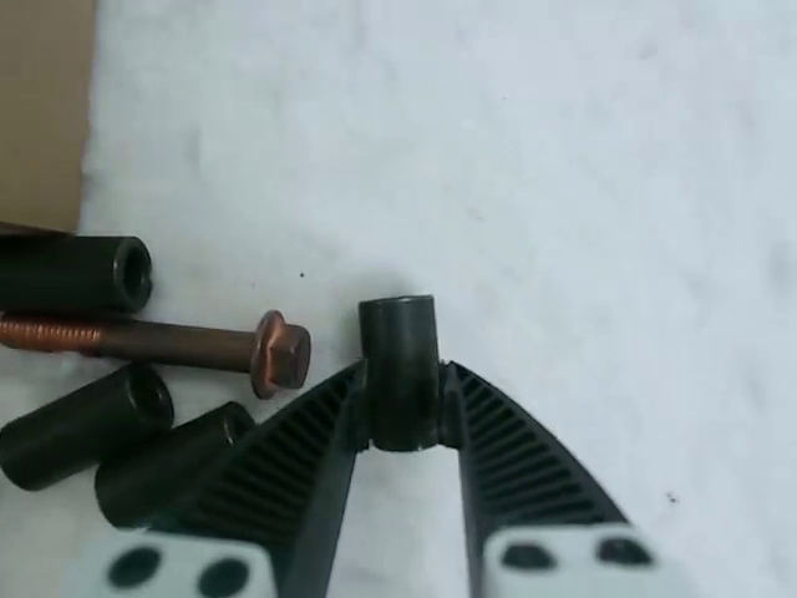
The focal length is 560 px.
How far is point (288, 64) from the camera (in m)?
0.140
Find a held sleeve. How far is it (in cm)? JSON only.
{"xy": [399, 329], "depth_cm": 12.6}
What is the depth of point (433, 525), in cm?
14.3
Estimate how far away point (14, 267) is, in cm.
12.3
